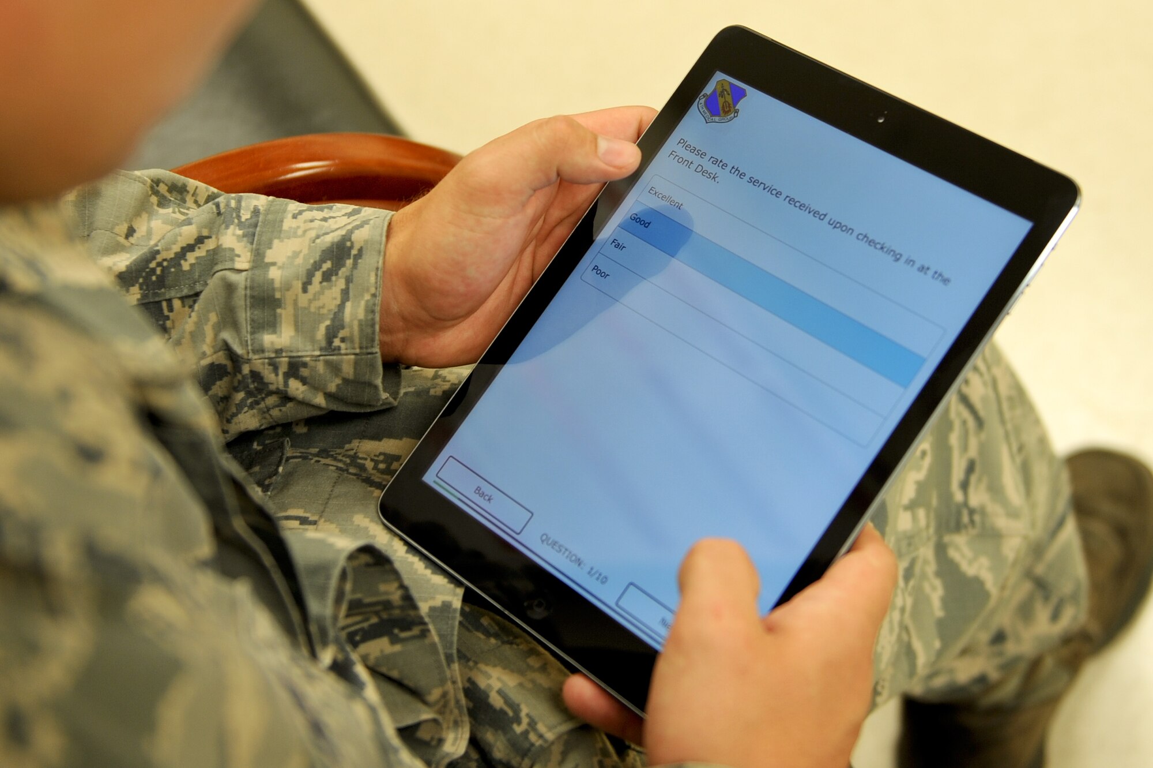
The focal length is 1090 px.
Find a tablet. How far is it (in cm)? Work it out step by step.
Pixel: (726, 351)
Opposite edges: (484, 593), (957, 126)
Apparent size = sqrt((957 - 484)^2 + (593 - 126)^2) = 665 px
Actual size: about 24.2 cm
Depth = focal length * actual size / apparent size = 1090 * 24.2 / 665 = 39.7 cm
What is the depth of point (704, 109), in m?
0.421
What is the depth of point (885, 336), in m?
0.384
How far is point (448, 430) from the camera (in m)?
0.420
